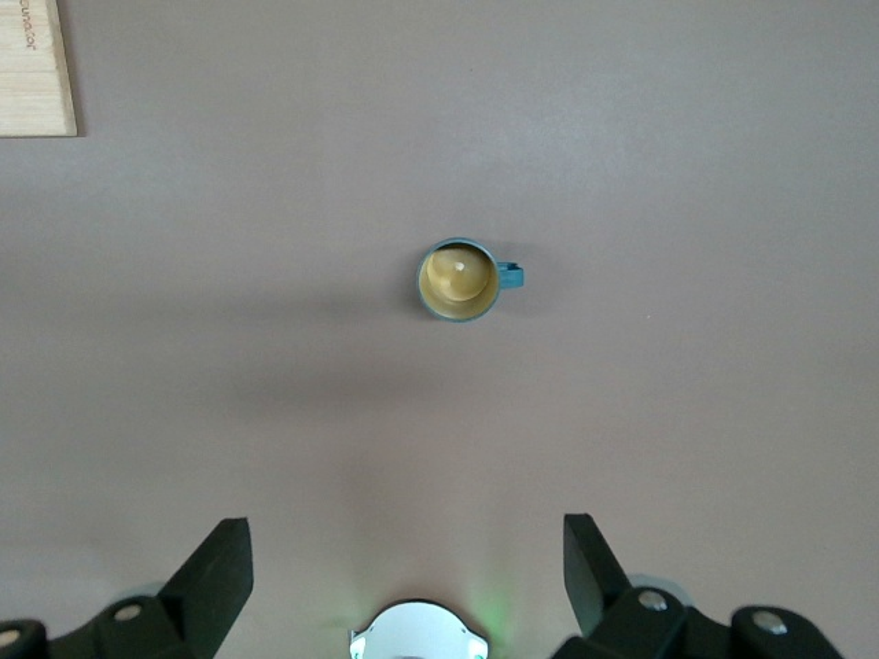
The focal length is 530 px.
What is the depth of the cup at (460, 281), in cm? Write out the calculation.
Actual span ≈ 9.3 cm
Endpoints: (422, 259), (495, 301)
Span in pixels = √((495 - 422)² + (301 - 259)²) = 84 px
Depth = focal length · actual span / span in pixels = 530 · 9.3 / 84 = 58.7 cm
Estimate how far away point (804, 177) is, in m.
0.57
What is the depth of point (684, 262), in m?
0.60
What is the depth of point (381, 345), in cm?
63.8
